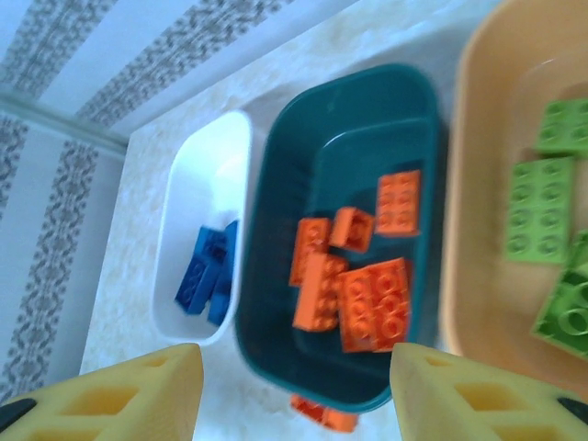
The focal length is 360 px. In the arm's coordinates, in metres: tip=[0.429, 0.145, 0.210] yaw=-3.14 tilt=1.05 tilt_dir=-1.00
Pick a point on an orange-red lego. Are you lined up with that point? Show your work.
Orange-red lego: at (317, 308)
Where the gripper would land if it went straight down: (496, 360)
Error right in the image ≈ -0.125 m
Error up in the image ≈ 0.042 m
Image right, in the arm's axes = (cos(yaw), sin(yaw)) = (cos(-3.14), sin(-3.14)) = (-1.000, -0.002)
Image up, in the arm's axes = (-sin(yaw), cos(yaw)) = (0.002, -1.000)
Move = error right · image right + error up · image up = -0.125 · (-1.000, -0.002) + 0.042 · (0.002, -1.000) = (0.125, -0.042) m
New position = tip + move = (0.429, 0.145) + (0.125, -0.042) = (0.554, 0.103) m
Distance to move = √(0.125² + (-0.042)²) = 0.132 m
Lined up (within 0.02 m)? 0.132 ≥ 0.02, so no
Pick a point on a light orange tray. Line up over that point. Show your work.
Light orange tray: at (525, 59)
Where the gripper would land if it went straight down: (496, 360)
Error right in the image ≈ 0.056 m
Error up in the image ≈ 0.191 m
Image right, in the arm's axes = (cos(yaw), sin(yaw)) = (cos(-3.14), sin(-3.14)) = (-1.000, -0.002)
Image up, in the arm's axes = (-sin(yaw), cos(yaw)) = (0.002, -1.000)
Move = error right · image right + error up · image up = 0.056 · (-1.000, -0.002) + 0.191 · (0.002, -1.000) = (-0.056, -0.191) m
New position = tip + move = (0.429, 0.145) + (-0.056, -0.191) = (0.373, -0.046) m
Distance to move = √((-0.056)² + (-0.191)²) = 0.199 m
Already lined up (within 0.02 m)? 0.199 ≥ 0.02, so no
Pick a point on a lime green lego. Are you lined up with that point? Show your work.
Lime green lego: at (539, 204)
Where the gripper would land if it went straight down: (496, 360)
Error right in the image ≈ 0.042 m
Error up in the image ≈ 0.088 m
Image right, in the arm's axes = (cos(yaw), sin(yaw)) = (cos(-3.14), sin(-3.14)) = (-1.000, -0.002)
Image up, in the arm's axes = (-sin(yaw), cos(yaw)) = (0.002, -1.000)
Move = error right · image right + error up · image up = 0.042 · (-1.000, -0.002) + 0.088 · (0.002, -1.000) = (-0.042, -0.088) m
New position = tip + move = (0.429, 0.145) + (-0.042, -0.088) = (0.387, 0.057) m
Distance to move = √((-0.042)² + (-0.088)²) = 0.098 m
Lined up (within 0.02 m)? 0.098 ≥ 0.02, so no
